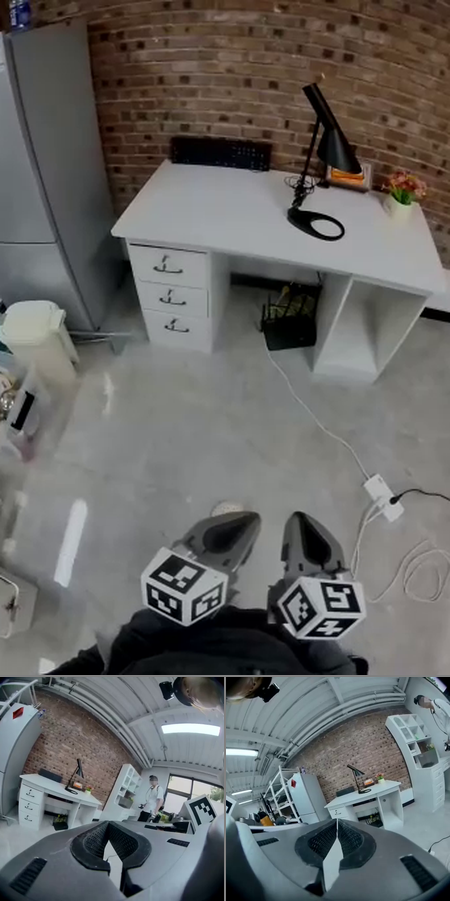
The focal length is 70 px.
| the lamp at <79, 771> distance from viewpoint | 2.9 ft. |
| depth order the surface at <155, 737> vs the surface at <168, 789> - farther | The surface at <168, 789>. |
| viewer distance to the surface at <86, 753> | 4.1 ft. |
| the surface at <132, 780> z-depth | 6.3 ft. |
